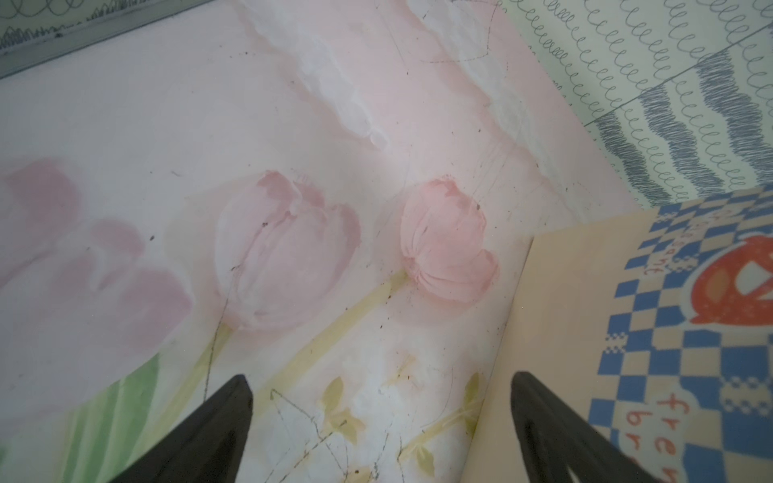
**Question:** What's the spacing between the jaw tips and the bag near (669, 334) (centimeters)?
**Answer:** 13.2 cm away.

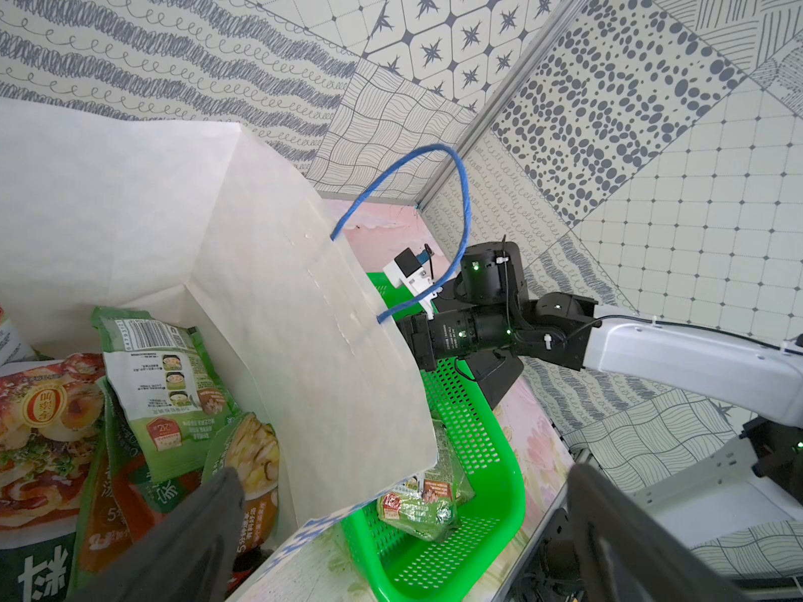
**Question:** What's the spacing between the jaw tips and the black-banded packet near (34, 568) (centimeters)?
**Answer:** 29.5 cm away.

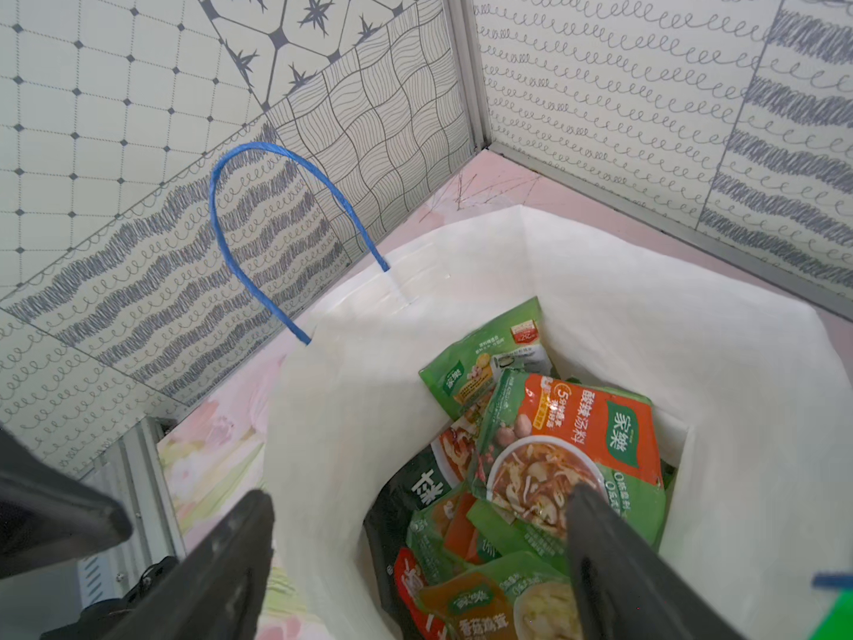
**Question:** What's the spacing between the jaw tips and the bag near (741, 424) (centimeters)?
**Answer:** 25.2 cm away.

